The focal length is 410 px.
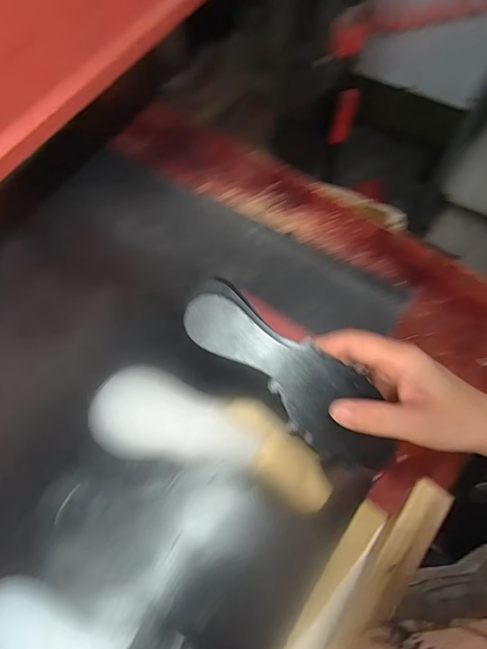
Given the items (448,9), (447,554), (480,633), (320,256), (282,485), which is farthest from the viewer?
(448,9)

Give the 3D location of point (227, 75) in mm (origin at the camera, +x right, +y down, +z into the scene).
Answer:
(-24, -381, 634)

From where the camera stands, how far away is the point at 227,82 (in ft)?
2.095

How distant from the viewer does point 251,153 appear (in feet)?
1.852

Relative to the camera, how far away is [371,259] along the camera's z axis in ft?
1.605

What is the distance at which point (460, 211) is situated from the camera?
1.493m

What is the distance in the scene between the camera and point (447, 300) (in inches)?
18.15

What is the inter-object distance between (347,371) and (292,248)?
26.0 centimetres

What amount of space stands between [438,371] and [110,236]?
14.64 inches

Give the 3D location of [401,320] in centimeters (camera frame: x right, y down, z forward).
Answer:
(17.8, -0.4, 46.6)

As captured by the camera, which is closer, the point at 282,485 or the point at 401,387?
the point at 401,387

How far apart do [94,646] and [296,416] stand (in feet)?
0.760

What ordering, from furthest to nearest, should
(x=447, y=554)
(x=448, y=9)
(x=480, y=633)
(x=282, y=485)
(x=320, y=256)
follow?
1. (x=448, y=9)
2. (x=447, y=554)
3. (x=320, y=256)
4. (x=282, y=485)
5. (x=480, y=633)

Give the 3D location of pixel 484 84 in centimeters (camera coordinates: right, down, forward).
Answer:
(70.6, -70.4, 121.4)

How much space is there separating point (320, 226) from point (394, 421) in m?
0.310

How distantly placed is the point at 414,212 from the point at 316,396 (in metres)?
1.588

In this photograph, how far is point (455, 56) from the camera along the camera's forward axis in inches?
48.94

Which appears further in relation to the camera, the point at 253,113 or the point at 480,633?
the point at 253,113

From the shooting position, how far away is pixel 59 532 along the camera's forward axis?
330 mm

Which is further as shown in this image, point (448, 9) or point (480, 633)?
point (448, 9)

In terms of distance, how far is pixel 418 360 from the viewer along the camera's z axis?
0.266 m

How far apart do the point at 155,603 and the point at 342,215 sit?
1.445 feet

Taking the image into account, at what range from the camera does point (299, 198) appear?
52.3 cm
